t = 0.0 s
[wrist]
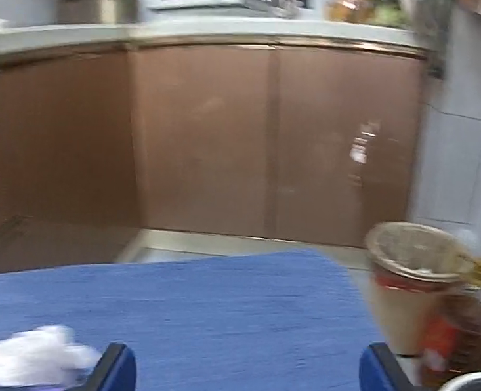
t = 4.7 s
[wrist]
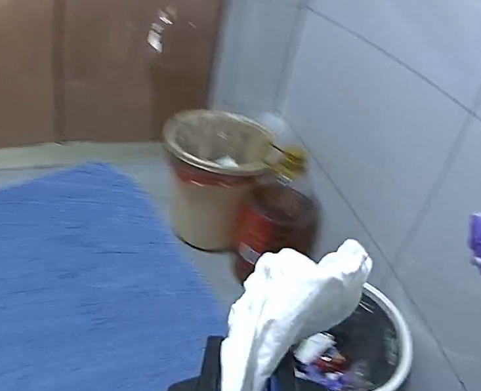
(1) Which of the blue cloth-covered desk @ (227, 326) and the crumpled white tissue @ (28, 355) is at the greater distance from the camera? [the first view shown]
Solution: the blue cloth-covered desk
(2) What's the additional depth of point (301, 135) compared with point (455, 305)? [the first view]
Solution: ~42.0 cm
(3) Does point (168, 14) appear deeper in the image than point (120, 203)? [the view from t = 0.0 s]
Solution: yes
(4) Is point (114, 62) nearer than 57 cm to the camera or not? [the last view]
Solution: no
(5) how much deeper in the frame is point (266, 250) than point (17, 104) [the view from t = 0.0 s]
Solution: ~63.8 cm
